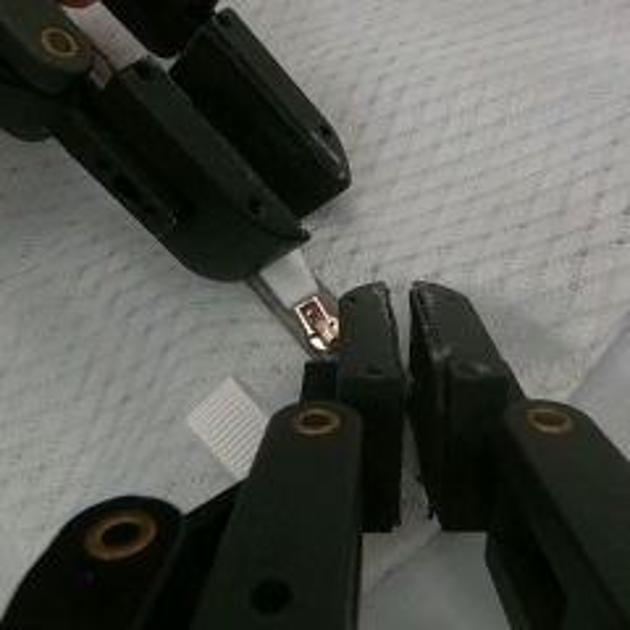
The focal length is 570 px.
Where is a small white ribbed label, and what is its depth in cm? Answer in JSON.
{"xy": [229, 421], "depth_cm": 10.3}
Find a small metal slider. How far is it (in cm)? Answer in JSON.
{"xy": [318, 318], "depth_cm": 11.7}
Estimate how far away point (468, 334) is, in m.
0.080
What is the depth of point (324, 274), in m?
0.127
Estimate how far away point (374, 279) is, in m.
0.125
